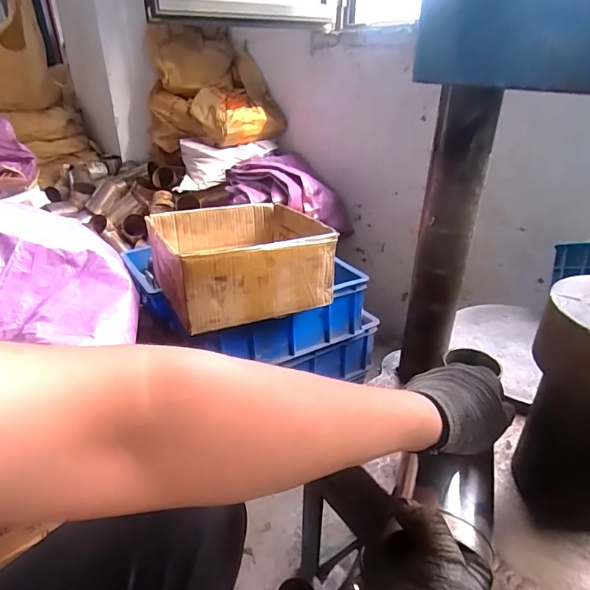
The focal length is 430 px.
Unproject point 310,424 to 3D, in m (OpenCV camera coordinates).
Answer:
(0.010, 0.089, 0.292)

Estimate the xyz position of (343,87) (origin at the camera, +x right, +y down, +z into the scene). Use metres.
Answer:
(0.161, -0.684, 1.409)

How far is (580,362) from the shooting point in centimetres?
37.1

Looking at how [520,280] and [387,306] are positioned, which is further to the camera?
[387,306]

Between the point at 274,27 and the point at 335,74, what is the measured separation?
0.236 metres

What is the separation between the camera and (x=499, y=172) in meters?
1.012

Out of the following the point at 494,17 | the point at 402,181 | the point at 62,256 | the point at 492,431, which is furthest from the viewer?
the point at 402,181

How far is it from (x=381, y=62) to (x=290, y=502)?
1.202m

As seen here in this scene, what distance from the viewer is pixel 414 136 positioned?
48.23 inches

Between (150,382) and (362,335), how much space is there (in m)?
0.818

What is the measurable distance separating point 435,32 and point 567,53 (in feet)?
0.462

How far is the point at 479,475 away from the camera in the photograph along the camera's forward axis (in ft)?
1.312

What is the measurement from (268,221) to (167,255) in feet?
1.052

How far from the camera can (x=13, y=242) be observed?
68.1cm

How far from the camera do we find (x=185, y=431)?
249mm

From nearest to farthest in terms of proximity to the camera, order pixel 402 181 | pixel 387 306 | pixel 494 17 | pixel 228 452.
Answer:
1. pixel 228 452
2. pixel 494 17
3. pixel 402 181
4. pixel 387 306

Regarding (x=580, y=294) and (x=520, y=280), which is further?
(x=520, y=280)

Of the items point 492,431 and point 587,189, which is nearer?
point 492,431

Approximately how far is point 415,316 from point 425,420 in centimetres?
24.6

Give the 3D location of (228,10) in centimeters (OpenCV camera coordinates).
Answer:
(-18.8, -80.5, 120.9)

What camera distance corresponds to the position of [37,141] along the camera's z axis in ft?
6.349

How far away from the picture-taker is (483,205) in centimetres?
106.9

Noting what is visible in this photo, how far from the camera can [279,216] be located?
3.117 ft
